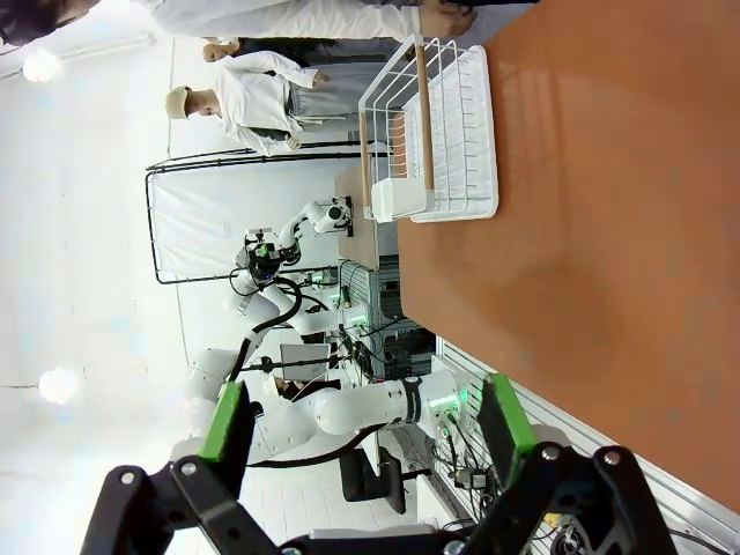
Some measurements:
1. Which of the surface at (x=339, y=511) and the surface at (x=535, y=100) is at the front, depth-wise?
the surface at (x=535, y=100)
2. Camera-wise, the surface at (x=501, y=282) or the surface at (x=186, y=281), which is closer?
the surface at (x=501, y=282)
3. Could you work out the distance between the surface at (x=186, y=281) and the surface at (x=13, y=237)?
roughly 7.3 ft
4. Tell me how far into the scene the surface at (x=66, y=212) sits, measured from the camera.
roughly 11.6 ft
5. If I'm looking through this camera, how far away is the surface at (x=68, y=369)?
roughly 12.0 ft
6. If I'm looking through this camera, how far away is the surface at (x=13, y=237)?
roughly 11.0 ft
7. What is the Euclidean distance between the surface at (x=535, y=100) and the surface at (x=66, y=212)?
roughly 14.9 ft
